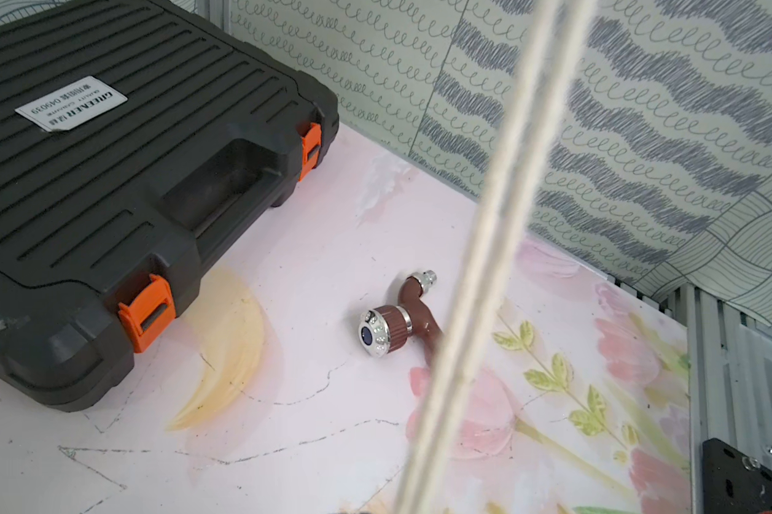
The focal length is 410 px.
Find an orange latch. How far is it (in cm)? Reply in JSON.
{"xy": [149, 315], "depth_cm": 27.7}
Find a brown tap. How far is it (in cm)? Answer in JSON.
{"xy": [390, 322], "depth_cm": 33.9}
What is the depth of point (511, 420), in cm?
36.1
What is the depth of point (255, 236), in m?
0.403
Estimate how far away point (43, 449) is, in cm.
26.6
